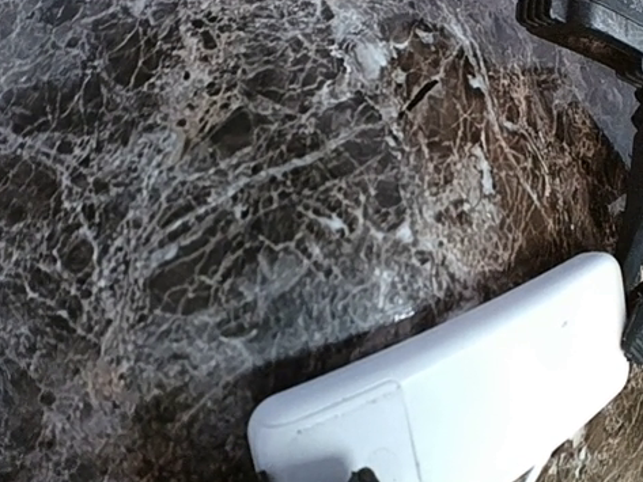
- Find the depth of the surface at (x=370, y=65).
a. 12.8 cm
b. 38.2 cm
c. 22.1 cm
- a
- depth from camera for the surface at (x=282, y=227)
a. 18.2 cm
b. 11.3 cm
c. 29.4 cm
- b
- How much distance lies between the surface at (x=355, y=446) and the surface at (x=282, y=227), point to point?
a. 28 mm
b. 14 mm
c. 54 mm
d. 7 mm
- c
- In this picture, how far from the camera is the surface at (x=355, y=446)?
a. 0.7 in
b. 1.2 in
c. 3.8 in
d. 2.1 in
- c
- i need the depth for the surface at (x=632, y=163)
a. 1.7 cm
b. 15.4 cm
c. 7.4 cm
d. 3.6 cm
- b
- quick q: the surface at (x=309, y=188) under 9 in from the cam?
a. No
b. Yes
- b
